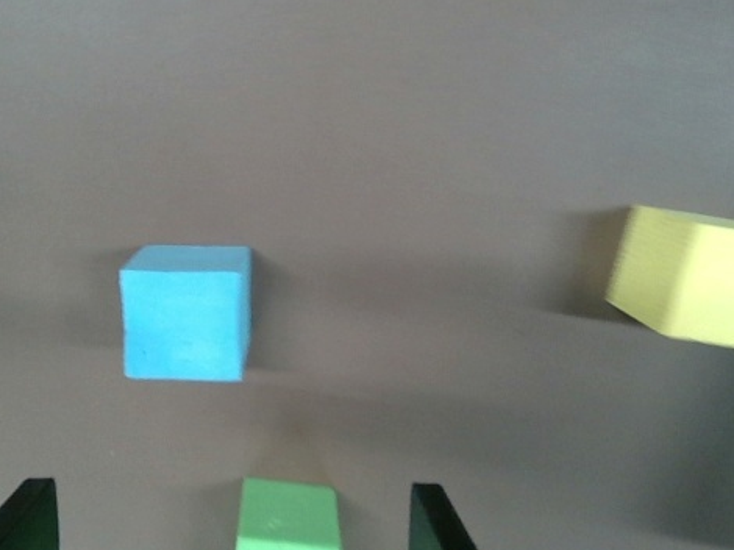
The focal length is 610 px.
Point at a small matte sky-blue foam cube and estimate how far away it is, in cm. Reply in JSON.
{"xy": [186, 292], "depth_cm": 30.4}
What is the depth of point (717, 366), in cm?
37.4
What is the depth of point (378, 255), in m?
0.361
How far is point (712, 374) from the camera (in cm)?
37.5
